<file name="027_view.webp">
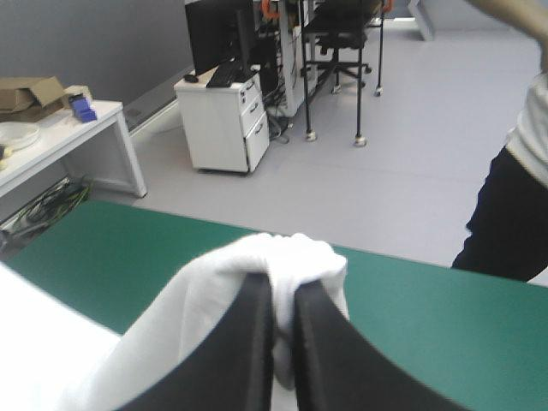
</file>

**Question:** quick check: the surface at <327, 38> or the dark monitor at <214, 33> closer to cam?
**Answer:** The dark monitor at <214, 33>.

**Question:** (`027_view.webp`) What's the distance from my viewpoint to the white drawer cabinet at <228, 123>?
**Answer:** 2.43 m.

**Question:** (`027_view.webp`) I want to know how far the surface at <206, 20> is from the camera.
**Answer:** 2.13 m.

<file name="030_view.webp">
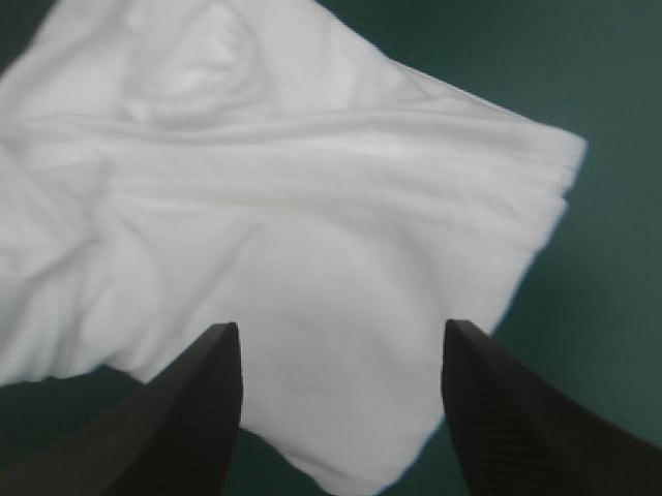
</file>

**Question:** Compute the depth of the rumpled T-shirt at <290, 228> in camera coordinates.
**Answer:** 0.23 m.

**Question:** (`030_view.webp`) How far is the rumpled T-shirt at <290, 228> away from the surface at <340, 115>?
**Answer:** 0.05 m.

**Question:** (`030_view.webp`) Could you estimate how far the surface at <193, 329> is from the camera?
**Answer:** 0.24 m.

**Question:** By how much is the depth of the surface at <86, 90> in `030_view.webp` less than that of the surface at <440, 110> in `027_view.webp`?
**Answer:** 2.92 m.

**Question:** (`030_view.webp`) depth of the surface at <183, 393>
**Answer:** 0.09 m.

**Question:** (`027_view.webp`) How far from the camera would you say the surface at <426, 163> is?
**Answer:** 2.60 m.

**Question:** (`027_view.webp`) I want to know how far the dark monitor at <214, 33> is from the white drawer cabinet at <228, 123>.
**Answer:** 0.49 m.

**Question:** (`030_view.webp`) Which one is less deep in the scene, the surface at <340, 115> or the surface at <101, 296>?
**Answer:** The surface at <340, 115>.

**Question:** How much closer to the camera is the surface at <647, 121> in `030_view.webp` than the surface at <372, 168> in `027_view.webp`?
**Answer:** 2.42 m.

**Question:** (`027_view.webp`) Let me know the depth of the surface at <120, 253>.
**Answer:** 0.92 m.

